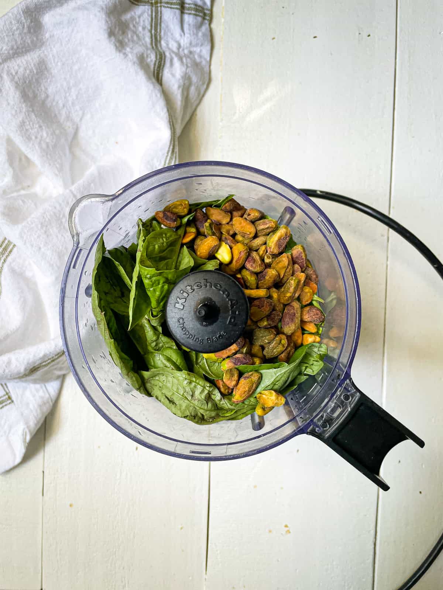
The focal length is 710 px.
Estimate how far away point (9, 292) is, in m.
0.425
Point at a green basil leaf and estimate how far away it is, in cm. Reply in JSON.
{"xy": [111, 320], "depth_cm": 34.4}
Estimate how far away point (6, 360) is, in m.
0.417
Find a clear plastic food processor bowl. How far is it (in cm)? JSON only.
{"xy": [152, 414], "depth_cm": 37.5}
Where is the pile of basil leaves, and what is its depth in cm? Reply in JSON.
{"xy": [157, 352], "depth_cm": 34.7}
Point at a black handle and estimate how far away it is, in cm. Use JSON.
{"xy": [365, 436], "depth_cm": 33.9}
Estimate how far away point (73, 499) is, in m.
0.448
